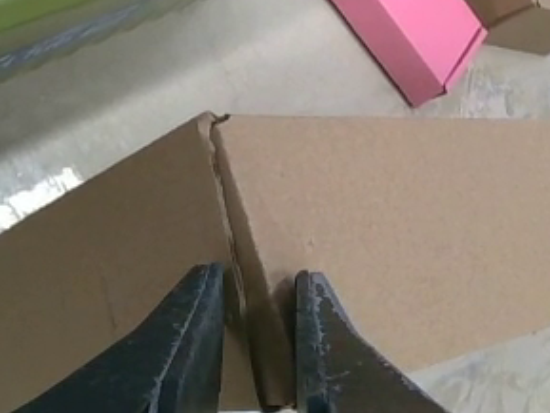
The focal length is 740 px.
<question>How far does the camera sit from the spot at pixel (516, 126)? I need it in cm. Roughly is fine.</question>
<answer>About 21 centimetres.</answer>
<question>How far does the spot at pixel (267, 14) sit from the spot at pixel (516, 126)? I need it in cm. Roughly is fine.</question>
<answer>About 24 centimetres.</answer>
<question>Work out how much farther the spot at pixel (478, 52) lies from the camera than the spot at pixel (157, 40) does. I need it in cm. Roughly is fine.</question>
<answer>About 18 centimetres.</answer>
